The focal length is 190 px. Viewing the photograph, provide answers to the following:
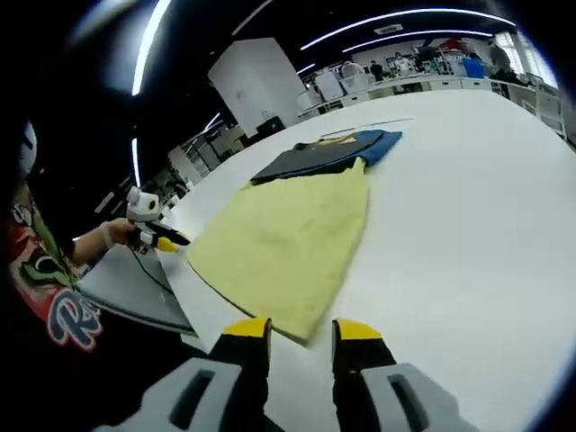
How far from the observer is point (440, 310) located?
0.276 ft

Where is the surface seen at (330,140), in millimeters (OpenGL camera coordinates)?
(79, 227, -436)

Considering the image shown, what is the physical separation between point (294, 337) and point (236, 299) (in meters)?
0.09

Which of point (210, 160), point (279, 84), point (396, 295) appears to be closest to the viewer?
point (396, 295)

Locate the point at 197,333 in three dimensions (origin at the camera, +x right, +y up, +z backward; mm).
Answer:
(-112, -113, -165)

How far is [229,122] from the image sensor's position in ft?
10.40

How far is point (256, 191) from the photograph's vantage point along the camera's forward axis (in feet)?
1.29

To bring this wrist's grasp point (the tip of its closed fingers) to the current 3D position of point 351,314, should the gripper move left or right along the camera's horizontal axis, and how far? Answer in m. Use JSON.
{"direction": "right", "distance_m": 0.024}

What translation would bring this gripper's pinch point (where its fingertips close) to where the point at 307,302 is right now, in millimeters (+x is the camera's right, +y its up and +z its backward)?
(-5, 0, -12)

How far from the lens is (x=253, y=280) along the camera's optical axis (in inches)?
7.51

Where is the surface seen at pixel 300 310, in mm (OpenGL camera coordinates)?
(1, -61, -137)

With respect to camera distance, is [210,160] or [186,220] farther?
[210,160]

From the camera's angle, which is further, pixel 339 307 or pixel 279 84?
pixel 279 84

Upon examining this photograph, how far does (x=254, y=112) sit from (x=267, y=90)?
47.7 cm

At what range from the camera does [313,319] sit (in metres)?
0.13

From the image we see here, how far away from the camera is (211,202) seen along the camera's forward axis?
1.884 feet

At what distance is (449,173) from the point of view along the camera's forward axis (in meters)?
0.16

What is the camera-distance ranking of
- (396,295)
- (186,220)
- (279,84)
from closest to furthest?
(396,295)
(186,220)
(279,84)

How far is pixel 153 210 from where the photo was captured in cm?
34.6

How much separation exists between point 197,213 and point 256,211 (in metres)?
0.39

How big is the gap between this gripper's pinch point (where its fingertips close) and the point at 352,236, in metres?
0.07

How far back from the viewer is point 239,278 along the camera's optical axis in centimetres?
20.3

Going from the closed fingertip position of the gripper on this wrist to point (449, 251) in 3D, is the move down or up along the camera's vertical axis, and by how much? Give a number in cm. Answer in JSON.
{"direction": "up", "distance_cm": 4.0}

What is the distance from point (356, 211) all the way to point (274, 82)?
3.20 meters

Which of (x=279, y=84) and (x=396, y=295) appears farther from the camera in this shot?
(x=279, y=84)

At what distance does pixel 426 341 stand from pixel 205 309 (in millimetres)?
218

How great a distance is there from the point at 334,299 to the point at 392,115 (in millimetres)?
532
